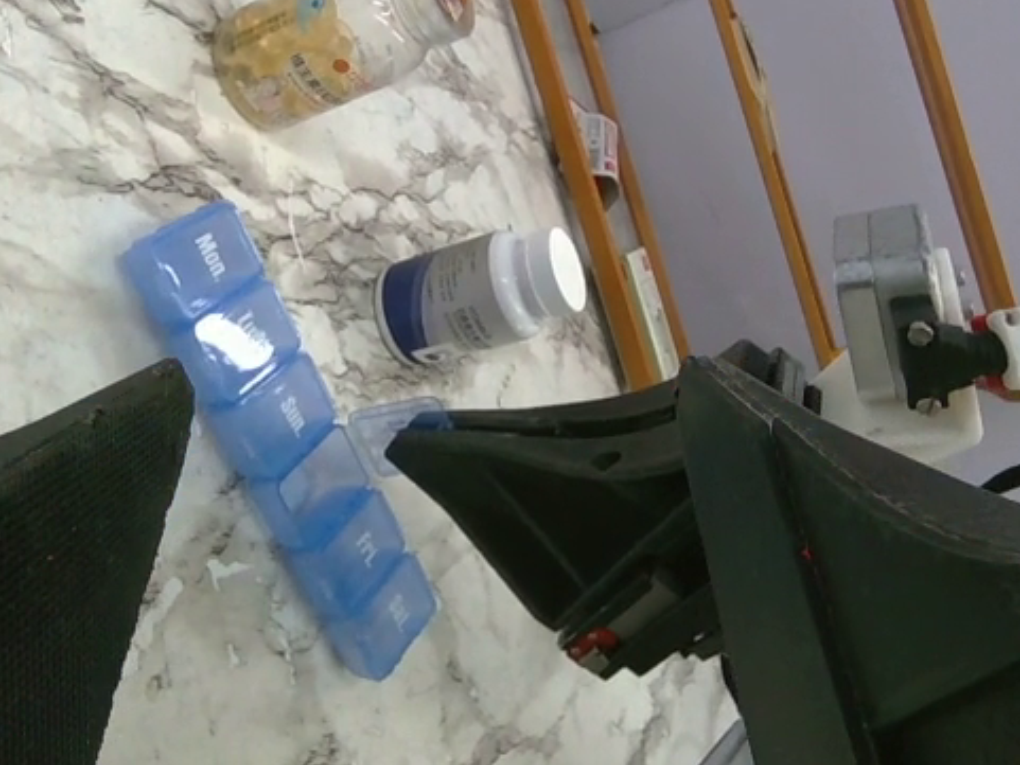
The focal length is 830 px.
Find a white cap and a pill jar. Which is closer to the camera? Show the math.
White cap: pixel (554, 263), depth ≈ 35.0 cm
Pill jar: pixel (350, 28), depth ≈ 29.9 cm
Comparison: 29.9 < 35.0
Answer: pill jar
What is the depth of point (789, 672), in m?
0.10
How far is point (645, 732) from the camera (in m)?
0.53
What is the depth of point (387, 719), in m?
0.31
